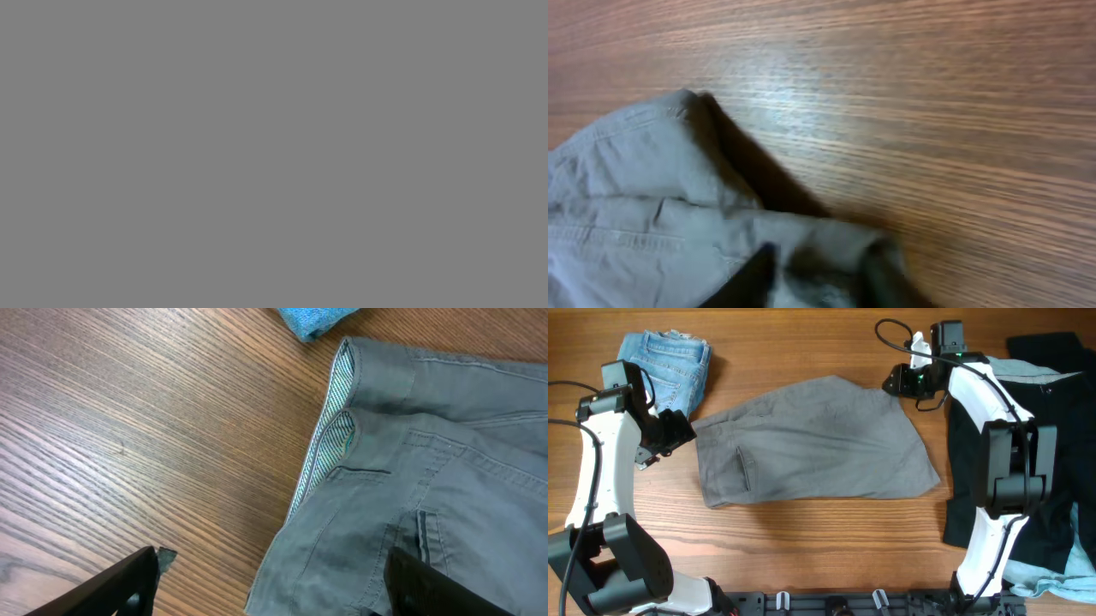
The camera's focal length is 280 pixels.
offset to the waistband seen at (330, 436), gripper frame (centimetres; positive means right and up and forward): [3.9, 0.2, 11.3]
